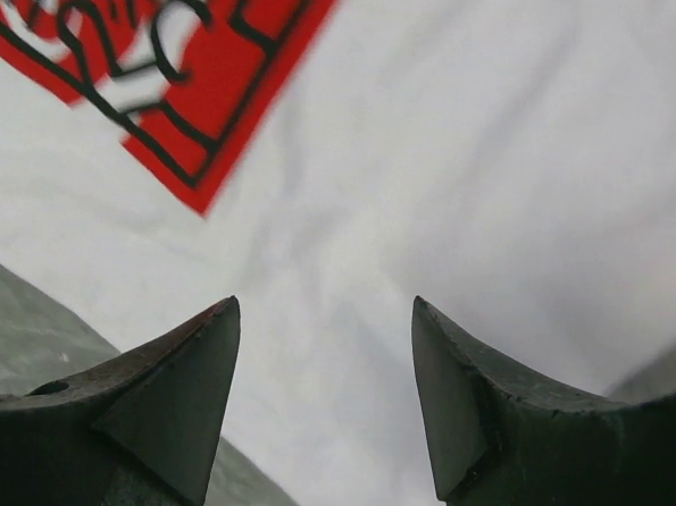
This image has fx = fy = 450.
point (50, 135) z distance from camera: 25.8 centimeters
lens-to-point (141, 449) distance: 7.8 centimeters
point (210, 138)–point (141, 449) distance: 18.7 centimeters
